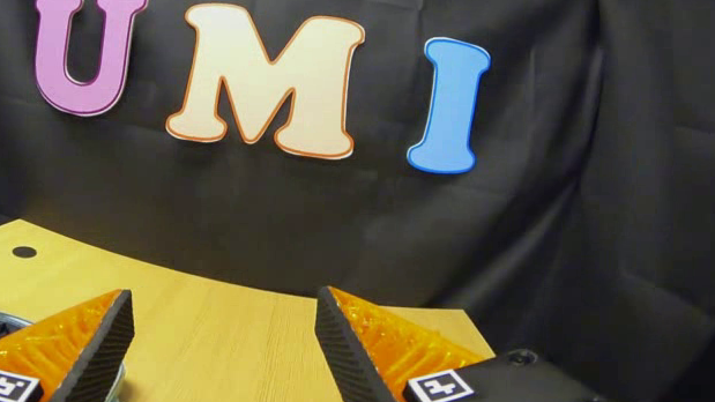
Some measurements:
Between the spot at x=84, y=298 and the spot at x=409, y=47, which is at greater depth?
the spot at x=409, y=47
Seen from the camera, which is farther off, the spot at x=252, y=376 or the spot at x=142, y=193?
the spot at x=142, y=193
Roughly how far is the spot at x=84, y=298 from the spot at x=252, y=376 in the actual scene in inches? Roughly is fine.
14 inches
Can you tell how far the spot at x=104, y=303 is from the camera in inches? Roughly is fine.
5 inches
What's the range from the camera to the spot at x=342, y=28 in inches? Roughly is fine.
28 inches
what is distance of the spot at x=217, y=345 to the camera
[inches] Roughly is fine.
22 inches
